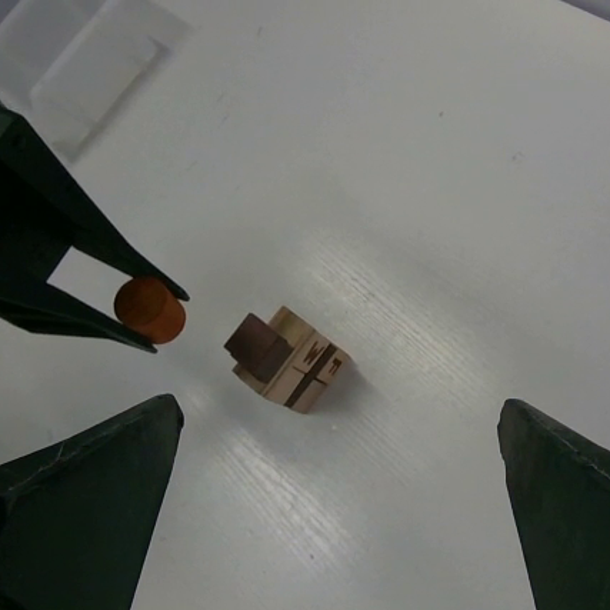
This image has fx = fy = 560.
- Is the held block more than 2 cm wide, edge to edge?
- Yes
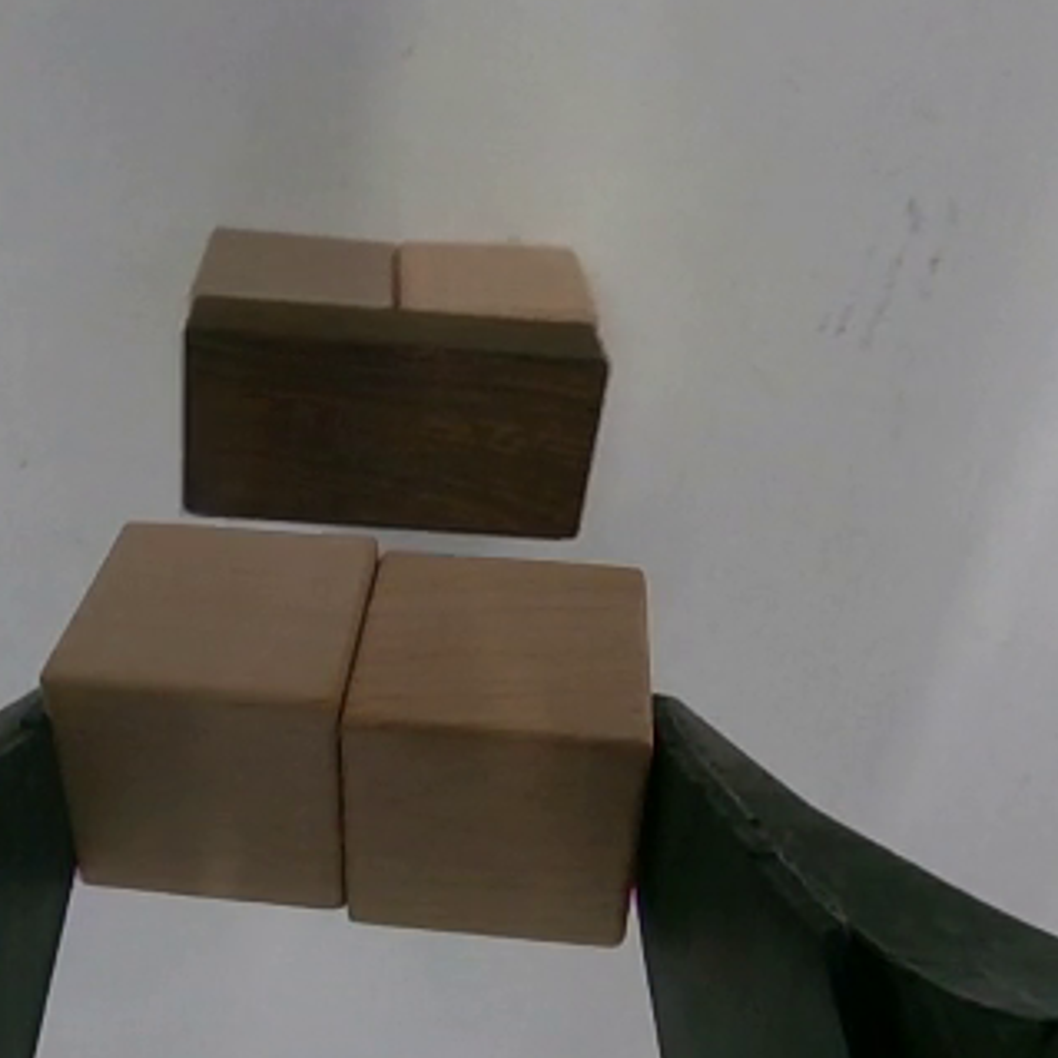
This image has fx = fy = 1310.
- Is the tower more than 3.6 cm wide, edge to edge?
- Yes
